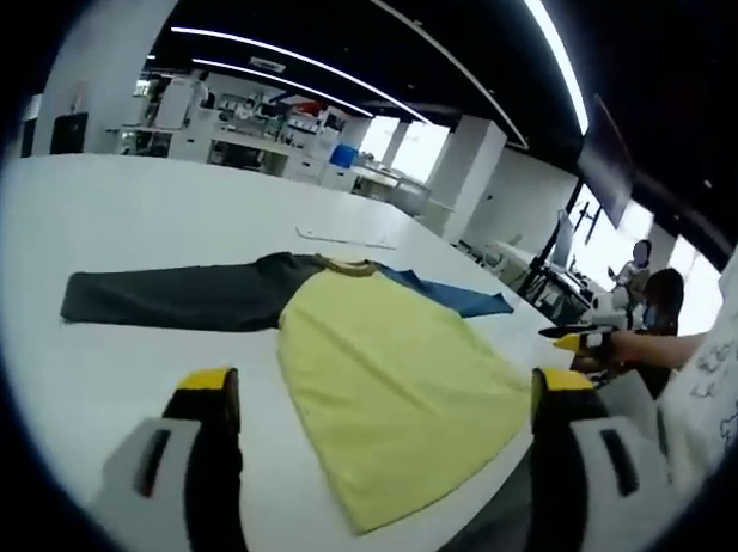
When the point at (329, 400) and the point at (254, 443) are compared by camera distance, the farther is the point at (329, 400).
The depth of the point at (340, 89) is 5.399 meters.
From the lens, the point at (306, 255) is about 0.470 meters away.
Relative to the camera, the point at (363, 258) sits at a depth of 0.580 meters.
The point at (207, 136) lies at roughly 1.613 meters from the camera.
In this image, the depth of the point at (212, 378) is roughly 0.085 meters.
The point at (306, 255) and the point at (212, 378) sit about 0.398 meters from each other.
